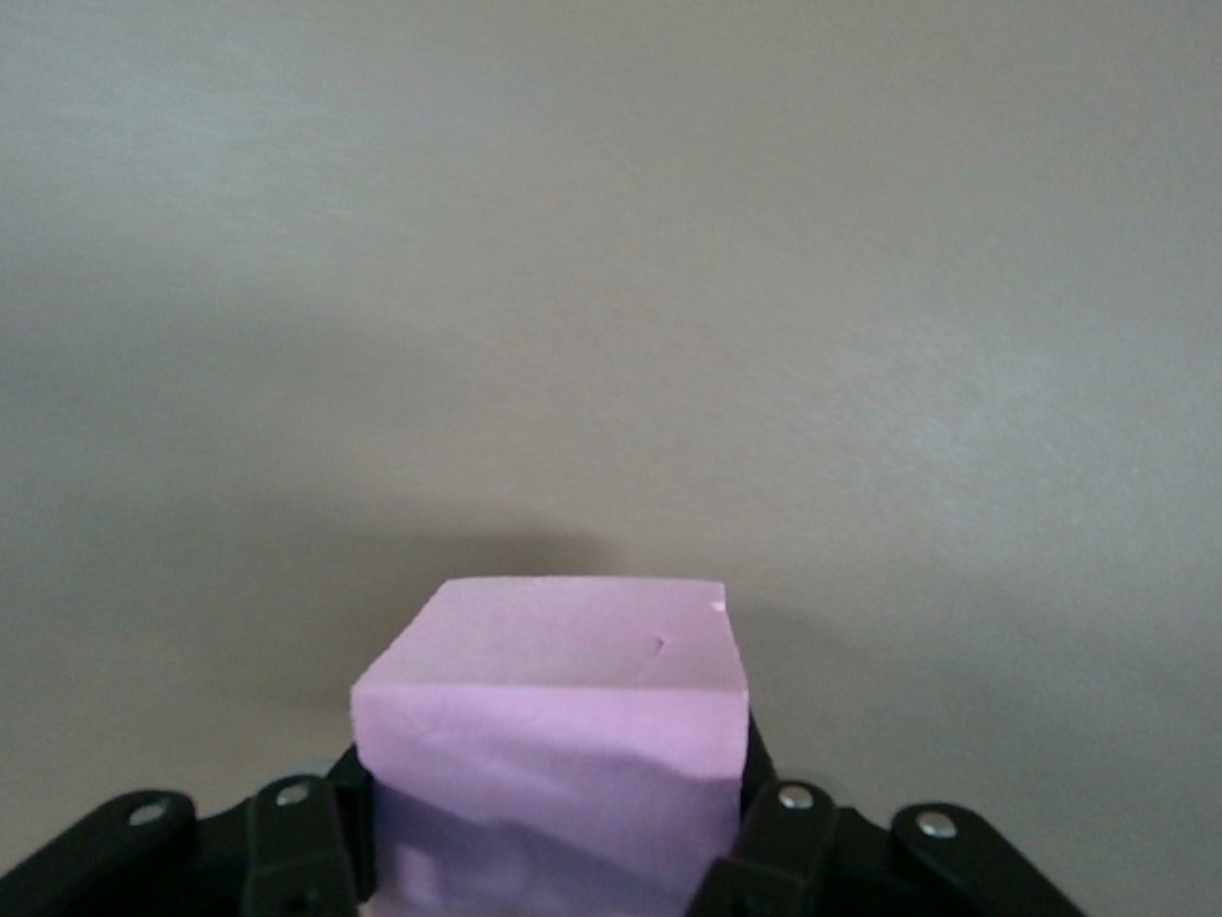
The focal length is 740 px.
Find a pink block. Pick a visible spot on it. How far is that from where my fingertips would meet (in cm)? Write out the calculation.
Where the fingertips would meet: pixel (570, 746), depth: about 16.4 cm
Pink block: pixel (548, 725), depth: about 11.4 cm
Ahead = object depth - fingertip depth = 11.4 - 16.4 = -5.0 cm
Right of the fingertips: about 0.0 cm
Down from the fingertips: about -2.3 cm
Straight-line distance = sqrt(ahead^2 + right^2 + down^2) = sqrt((-5.0)^2 + 0.0^2 + (-2.3)^2) = 5.5 cm
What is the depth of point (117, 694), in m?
0.219
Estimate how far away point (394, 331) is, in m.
0.212
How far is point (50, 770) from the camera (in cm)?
22.0
